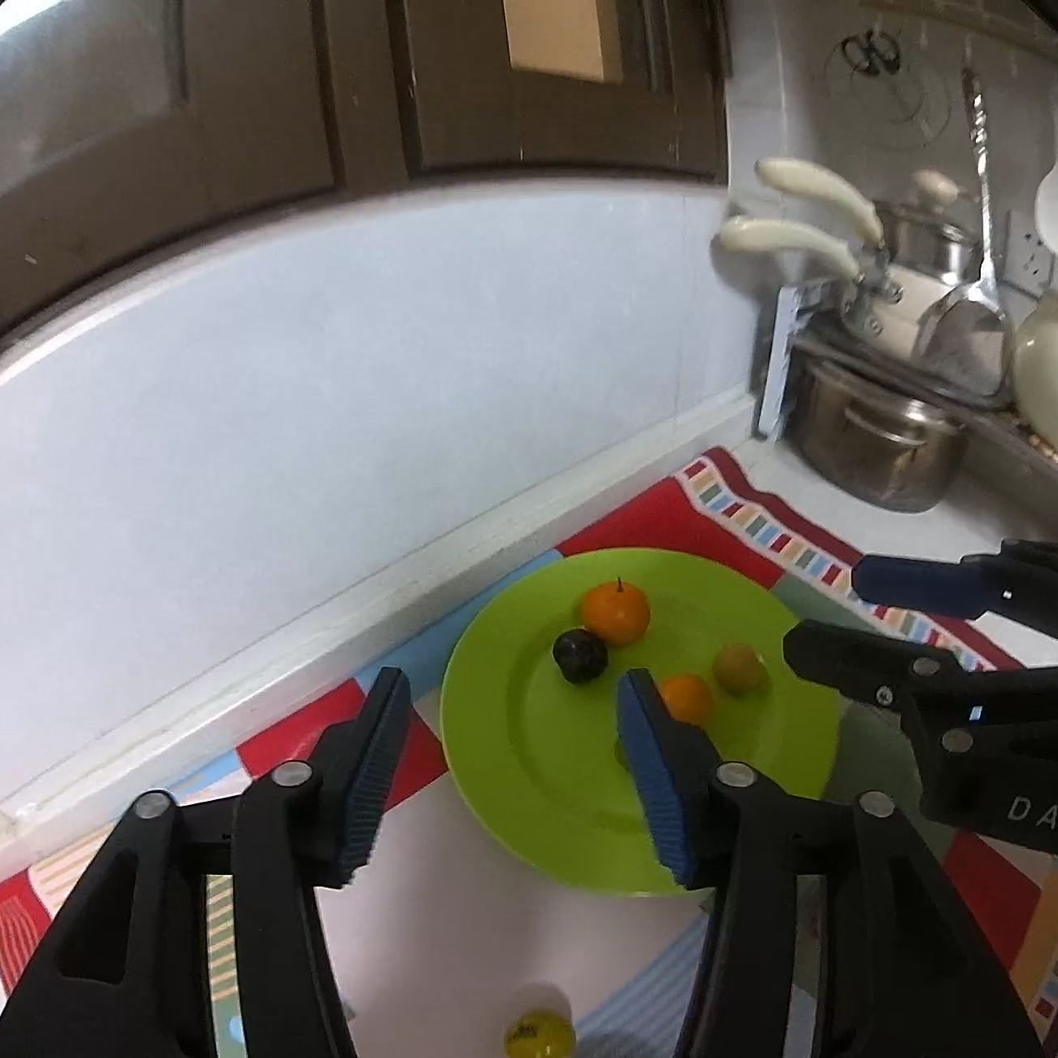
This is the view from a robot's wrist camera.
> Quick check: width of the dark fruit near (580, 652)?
0.029m
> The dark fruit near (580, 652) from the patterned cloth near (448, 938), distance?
0.165m
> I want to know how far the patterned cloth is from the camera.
0.178m
